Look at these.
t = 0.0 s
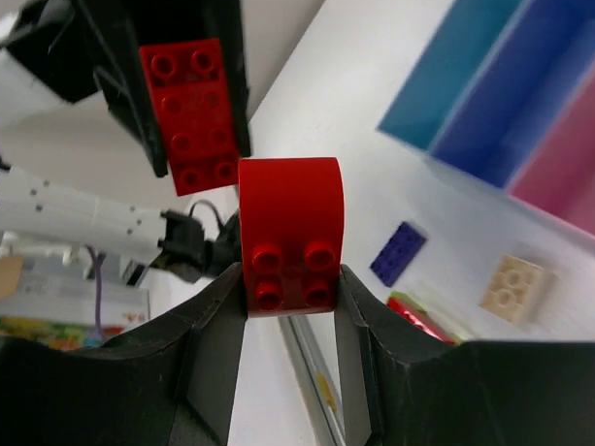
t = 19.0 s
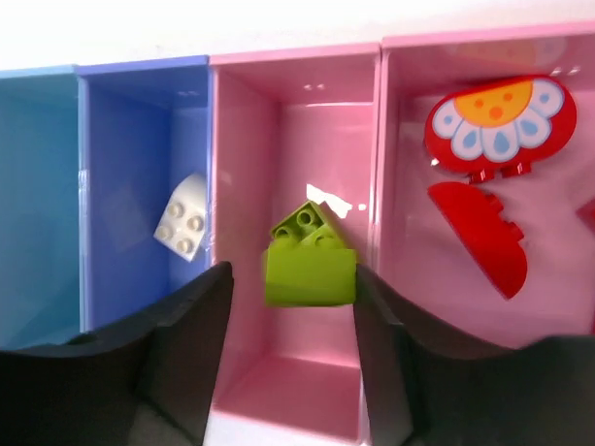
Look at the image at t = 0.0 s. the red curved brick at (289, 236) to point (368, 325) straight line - 4.3 centimeters
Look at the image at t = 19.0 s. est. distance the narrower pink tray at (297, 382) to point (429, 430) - 15.7 centimeters
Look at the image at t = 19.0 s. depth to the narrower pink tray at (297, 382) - 20.8 centimeters
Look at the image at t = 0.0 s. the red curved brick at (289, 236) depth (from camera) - 11.9 centimeters
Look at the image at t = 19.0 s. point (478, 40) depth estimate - 13.3 centimeters
